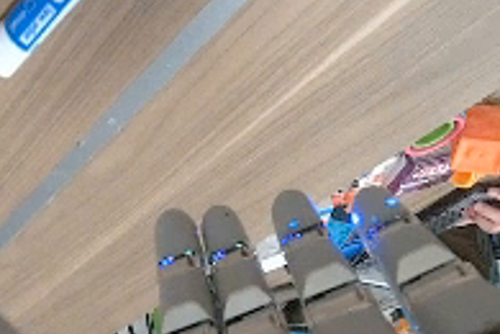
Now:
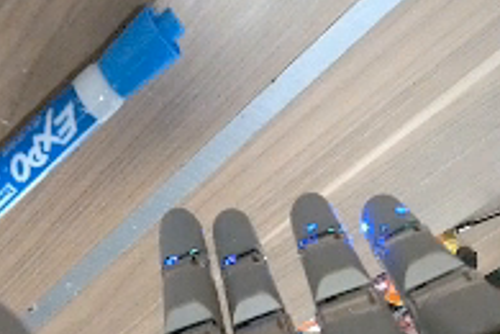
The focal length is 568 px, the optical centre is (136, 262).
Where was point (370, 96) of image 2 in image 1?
out of view
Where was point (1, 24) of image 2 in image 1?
out of view
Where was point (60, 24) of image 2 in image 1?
out of view
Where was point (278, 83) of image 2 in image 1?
out of view
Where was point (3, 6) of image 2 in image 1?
out of view
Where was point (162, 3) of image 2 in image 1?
out of view
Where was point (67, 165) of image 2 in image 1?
out of view
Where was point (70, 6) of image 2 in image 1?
out of view
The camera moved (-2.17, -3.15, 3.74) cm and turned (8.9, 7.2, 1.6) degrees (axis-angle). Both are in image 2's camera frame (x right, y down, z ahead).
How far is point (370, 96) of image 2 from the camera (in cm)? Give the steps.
Match in image 1: out of view, so can't triangulate
Depth by eye ~ 24.0 cm
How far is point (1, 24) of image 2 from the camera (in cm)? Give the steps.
Match in image 1: out of view, so can't triangulate
Depth by eye ~ 15.9 cm
